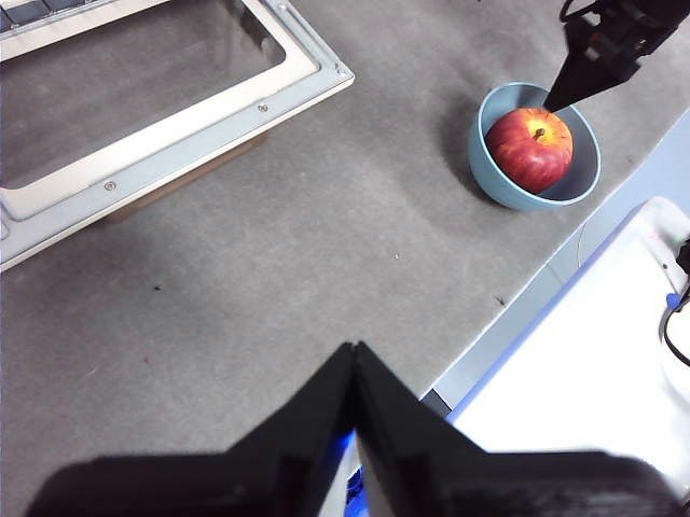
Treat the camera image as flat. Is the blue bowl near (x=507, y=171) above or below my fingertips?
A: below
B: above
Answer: B
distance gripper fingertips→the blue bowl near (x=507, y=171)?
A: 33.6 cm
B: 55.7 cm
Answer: A
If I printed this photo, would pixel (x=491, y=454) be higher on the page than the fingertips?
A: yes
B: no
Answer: B
